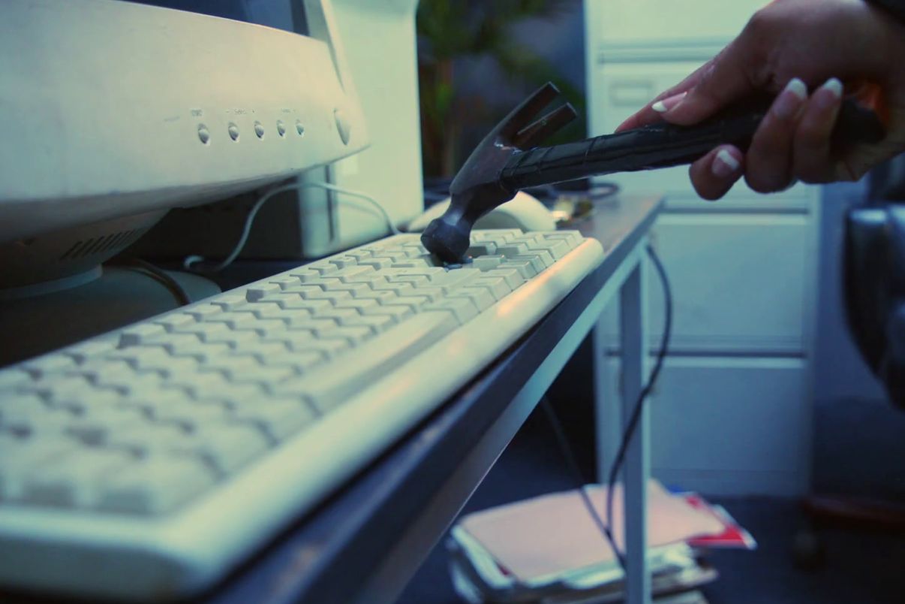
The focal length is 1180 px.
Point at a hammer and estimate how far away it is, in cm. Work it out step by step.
Location: (598, 155)
Opposite edges: (450, 184), (876, 98)
Span in the image = sqrt((876 - 450)**2 + (184 - 98)**2) = 435 px
Actual span ~ 27.0 cm
Distance = focal length * actual span / span in the image = 1180 * 27.0 / 435 = 73.2 cm
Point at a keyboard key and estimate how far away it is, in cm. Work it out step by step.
Location: (370, 360)
Opposite edges: (285, 392), (452, 316)
Span in the image = sqrt((452 - 285)**2 + (392 - 316)**2) = 183 px
Actual span ~ 8.0 cm
Distance = focal length * actual span / span in the image = 1180 * 8.0 / 183 = 51.6 cm
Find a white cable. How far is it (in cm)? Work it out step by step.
Location: (258, 206)
Opposite edges: (184, 258), (366, 194)
Span in the image = sqrt((366 - 184)**2 + (258 - 194)**2) = 193 px
Actual span ~ 14.1 cm
Distance = focal length * actual span / span in the image = 1180 * 14.1 / 193 = 86.2 cm
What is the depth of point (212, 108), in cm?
69.9
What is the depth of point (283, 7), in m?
0.848
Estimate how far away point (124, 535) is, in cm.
41.6
